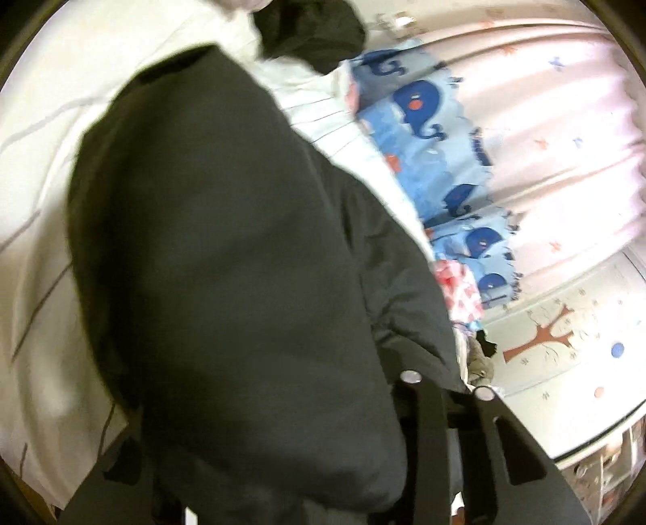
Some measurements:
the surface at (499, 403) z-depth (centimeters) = 6.0
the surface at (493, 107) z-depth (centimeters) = 74.8
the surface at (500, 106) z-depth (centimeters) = 72.9
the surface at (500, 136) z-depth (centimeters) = 82.3
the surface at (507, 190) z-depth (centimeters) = 98.0
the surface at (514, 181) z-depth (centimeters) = 92.8
